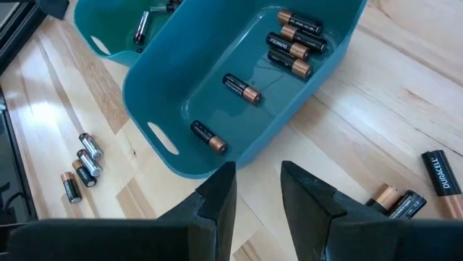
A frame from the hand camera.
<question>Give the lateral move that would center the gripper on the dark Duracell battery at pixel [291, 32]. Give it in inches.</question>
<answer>right by 2</answer>
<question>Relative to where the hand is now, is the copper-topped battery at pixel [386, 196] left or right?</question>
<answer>right</answer>
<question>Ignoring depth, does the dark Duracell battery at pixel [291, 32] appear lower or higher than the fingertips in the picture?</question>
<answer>higher</answer>
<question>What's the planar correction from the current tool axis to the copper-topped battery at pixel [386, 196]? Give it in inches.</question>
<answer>right by 4, down by 2</answer>
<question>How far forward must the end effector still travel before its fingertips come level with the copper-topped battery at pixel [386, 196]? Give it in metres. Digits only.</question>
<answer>0.05</answer>
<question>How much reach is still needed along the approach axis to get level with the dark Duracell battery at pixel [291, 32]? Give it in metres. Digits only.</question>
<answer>0.17</answer>
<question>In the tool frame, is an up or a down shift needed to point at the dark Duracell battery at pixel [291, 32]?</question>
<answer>up</answer>
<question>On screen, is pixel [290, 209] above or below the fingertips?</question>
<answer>below</answer>
